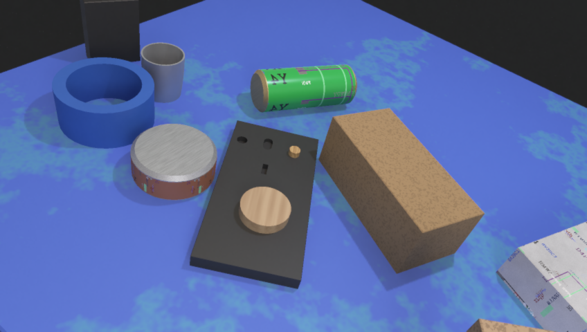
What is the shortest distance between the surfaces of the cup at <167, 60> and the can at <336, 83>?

roughly 3.3 in

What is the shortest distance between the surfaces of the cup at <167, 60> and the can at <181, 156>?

roughly 2.9 in

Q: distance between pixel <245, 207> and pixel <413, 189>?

roughly 6.4 in

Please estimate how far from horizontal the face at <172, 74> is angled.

roughly 89 degrees

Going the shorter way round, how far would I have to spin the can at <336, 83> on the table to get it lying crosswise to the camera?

roughly 23 degrees

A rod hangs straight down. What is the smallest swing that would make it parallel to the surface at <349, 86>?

roughly 32 degrees

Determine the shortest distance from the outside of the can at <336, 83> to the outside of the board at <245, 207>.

roughly 1.2 in

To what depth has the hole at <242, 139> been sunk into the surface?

roughly 0.3 in

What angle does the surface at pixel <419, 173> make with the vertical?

roughly 90 degrees

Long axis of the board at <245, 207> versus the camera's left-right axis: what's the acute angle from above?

roughly 83 degrees

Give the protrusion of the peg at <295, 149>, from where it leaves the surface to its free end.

roughly 0.3 in

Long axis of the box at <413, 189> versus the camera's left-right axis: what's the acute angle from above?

roughly 64 degrees

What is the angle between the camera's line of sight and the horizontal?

roughly 43 degrees

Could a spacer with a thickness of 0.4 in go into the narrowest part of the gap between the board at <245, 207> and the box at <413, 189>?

no

